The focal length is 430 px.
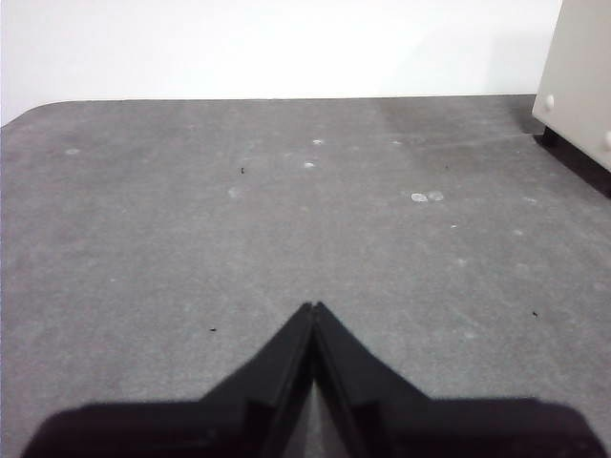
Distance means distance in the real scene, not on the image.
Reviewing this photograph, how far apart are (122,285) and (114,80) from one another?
0.50 metres

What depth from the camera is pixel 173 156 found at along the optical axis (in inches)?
20.68

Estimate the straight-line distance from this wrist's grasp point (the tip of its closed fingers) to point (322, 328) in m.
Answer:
0.01

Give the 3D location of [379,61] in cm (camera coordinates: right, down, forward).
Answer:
(10.9, -27.3, 70.6)

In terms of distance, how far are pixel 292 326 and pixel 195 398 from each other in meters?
0.16

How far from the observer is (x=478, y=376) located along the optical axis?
0.26 meters

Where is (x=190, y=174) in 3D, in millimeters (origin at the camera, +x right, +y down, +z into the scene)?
(-136, -62, 484)

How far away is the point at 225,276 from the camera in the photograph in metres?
0.34

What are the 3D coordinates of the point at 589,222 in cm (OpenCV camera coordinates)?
(25.4, -0.6, 39.9)

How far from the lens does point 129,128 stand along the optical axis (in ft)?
1.97

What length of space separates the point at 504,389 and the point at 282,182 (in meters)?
0.30

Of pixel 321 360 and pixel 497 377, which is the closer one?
pixel 321 360

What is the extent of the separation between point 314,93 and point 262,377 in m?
0.69

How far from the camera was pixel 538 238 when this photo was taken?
0.38 meters

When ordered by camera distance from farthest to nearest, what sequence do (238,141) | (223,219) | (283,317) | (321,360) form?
(238,141)
(223,219)
(283,317)
(321,360)

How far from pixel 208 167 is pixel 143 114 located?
0.22 metres

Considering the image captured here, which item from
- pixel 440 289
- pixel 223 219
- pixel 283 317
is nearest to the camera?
pixel 283 317

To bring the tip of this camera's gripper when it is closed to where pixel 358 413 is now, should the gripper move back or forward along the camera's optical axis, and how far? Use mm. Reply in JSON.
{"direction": "back", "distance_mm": 57}

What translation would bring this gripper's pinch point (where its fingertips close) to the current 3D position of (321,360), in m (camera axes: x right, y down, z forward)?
(0.001, 0.001, -0.021)

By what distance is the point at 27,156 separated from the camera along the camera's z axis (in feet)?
1.71

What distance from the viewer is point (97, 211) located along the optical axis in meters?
0.41

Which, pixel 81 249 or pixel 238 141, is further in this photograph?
pixel 238 141

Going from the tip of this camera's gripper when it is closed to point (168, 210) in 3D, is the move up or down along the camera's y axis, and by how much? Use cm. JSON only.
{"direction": "up", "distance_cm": 4.8}

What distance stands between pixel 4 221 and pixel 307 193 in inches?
11.16

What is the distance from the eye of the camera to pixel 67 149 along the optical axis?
0.54 m

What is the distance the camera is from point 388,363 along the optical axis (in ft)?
0.87

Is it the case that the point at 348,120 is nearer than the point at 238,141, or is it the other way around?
the point at 238,141
